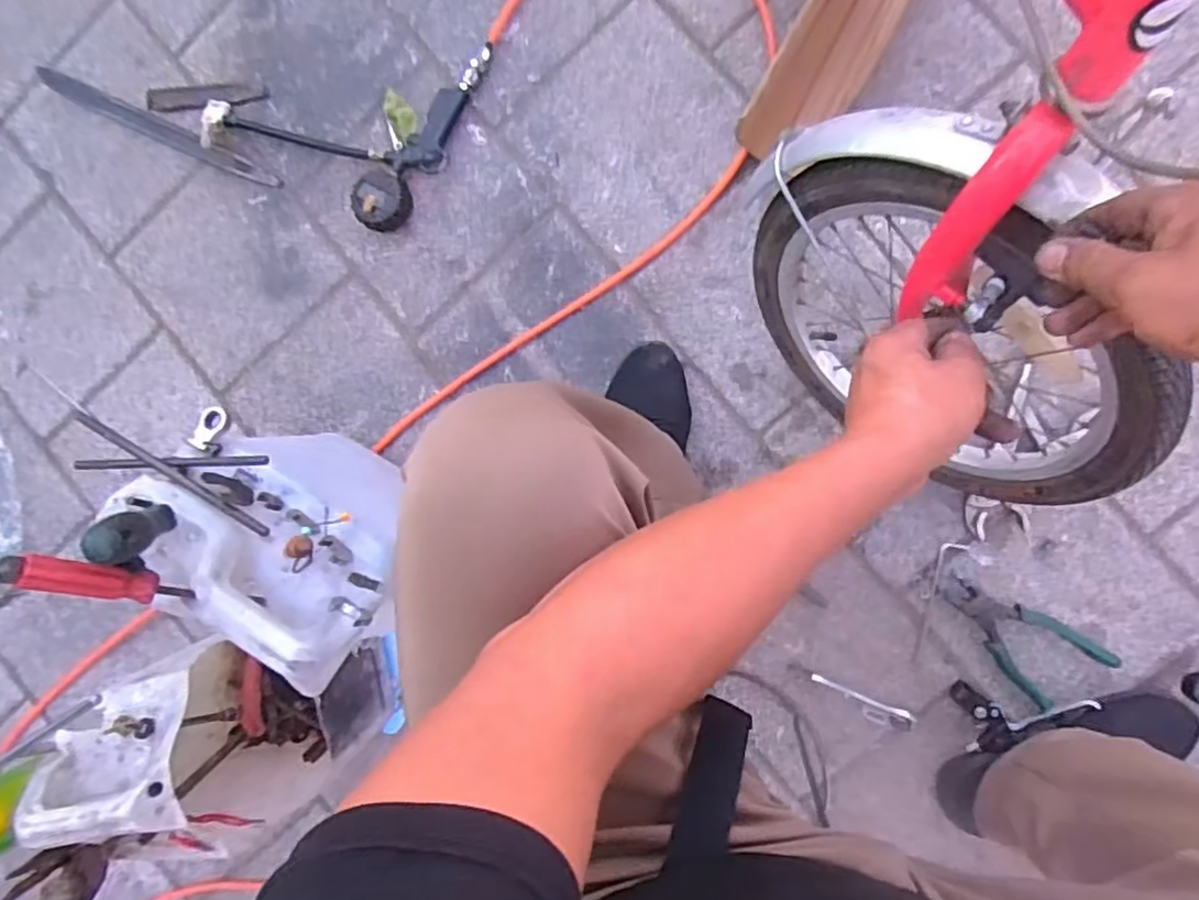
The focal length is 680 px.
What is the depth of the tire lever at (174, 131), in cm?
91.0
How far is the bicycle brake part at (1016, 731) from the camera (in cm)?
78.9
